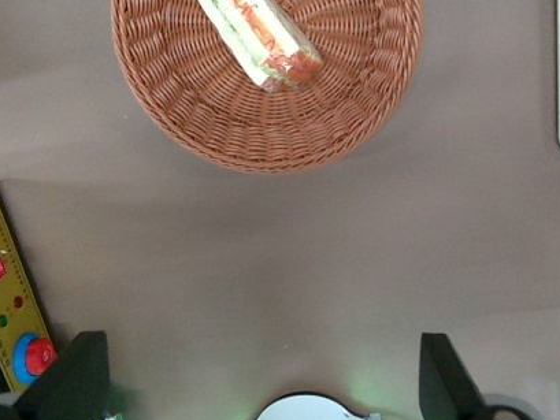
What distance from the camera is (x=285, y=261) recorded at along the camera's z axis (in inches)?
26.00

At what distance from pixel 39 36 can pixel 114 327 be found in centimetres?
37.2

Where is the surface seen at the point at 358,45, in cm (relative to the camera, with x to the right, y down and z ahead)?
(8.0, -16.9, 53.1)

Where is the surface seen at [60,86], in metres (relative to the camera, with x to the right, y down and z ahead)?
(-0.237, -0.134, 0.579)

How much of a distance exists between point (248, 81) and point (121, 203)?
8.49 inches

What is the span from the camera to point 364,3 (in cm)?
51.3

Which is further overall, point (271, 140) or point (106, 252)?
point (106, 252)

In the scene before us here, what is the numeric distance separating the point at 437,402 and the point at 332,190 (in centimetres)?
49.5

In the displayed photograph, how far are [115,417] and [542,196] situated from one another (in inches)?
24.68

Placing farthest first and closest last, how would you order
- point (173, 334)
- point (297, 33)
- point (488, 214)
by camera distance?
point (173, 334) > point (488, 214) > point (297, 33)

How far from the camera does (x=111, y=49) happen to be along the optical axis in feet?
1.833

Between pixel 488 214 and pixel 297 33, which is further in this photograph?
pixel 488 214

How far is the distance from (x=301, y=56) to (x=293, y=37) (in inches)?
0.71

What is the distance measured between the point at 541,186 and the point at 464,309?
185 millimetres

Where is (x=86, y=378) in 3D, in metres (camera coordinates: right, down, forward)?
(-0.049, 0.042, 0.140)

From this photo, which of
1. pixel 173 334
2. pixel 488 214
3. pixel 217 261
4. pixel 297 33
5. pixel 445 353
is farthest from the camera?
pixel 173 334

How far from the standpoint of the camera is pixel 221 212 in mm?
636

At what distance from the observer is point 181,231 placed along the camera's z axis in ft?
2.129

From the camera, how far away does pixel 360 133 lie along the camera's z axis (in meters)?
0.528

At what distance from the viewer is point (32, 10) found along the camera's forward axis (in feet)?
1.789

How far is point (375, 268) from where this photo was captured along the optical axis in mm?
659

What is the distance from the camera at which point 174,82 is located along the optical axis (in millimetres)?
551

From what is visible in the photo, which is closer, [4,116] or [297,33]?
[297,33]
